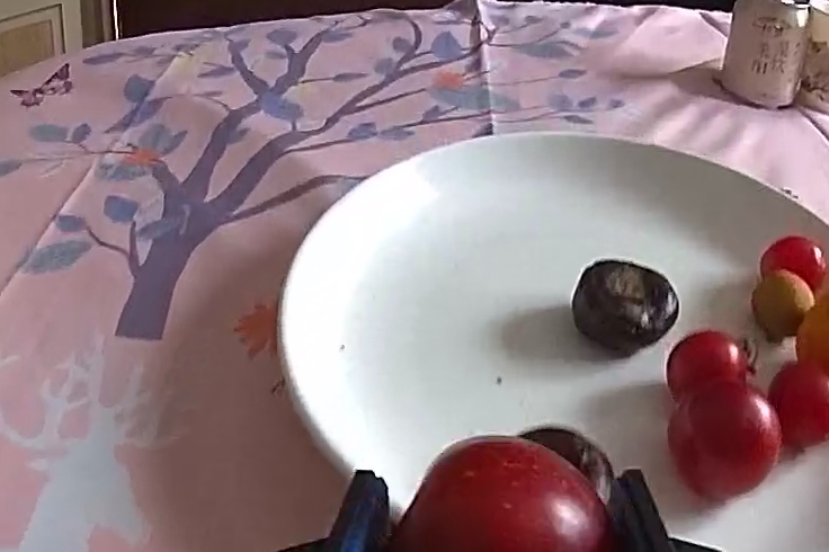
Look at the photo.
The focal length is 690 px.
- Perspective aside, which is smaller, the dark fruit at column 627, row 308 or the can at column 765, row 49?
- The dark fruit
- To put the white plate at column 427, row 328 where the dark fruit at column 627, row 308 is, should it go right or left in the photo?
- Right
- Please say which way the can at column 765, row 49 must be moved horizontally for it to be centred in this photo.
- Left
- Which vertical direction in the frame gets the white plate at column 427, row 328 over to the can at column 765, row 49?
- Up
